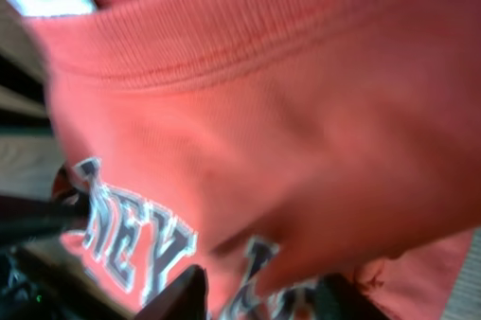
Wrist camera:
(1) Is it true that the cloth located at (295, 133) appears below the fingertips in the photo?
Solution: no
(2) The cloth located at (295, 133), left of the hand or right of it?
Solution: right
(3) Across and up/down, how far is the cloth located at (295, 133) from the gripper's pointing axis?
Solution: right by 1.1 cm / up by 4.2 cm
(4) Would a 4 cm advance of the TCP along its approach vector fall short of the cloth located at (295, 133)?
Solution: no
